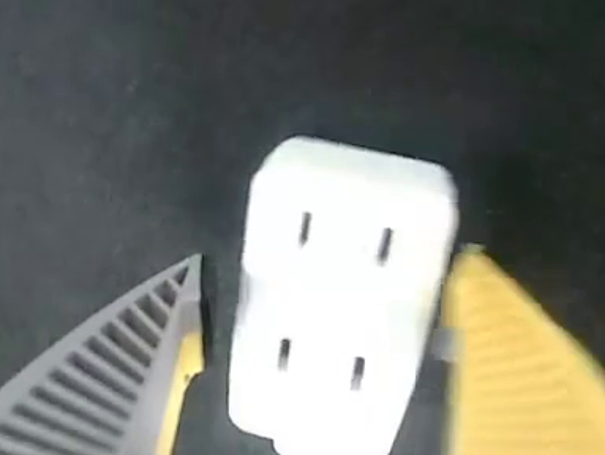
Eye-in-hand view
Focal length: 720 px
Q1. For this image, determine the depth of the outlet block @ (343, 296).
A1. Roughly 11.0 centimeters.

Q2. distance camera the spot at pixel (144, 239)
A2. Roughly 13.5 centimeters.

Q3. Estimate the distance between the camera and the spot at pixel (100, 443).
A3. Roughly 8.5 centimeters.

Q4. Who's farther from the camera here, the spot at pixel (571, 417) or the spot at pixel (229, 78)?
A4. The spot at pixel (229, 78).

